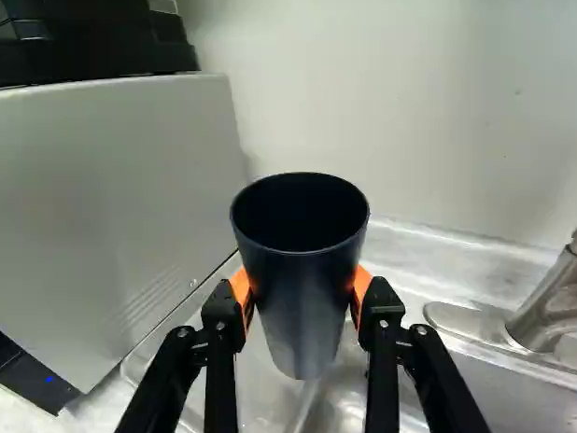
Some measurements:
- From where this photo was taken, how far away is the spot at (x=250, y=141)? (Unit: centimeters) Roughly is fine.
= 47
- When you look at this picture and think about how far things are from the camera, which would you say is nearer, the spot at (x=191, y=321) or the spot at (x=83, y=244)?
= spot at (x=83, y=244)
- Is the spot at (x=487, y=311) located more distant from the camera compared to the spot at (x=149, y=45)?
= yep
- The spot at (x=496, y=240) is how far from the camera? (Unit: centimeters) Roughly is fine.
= 34
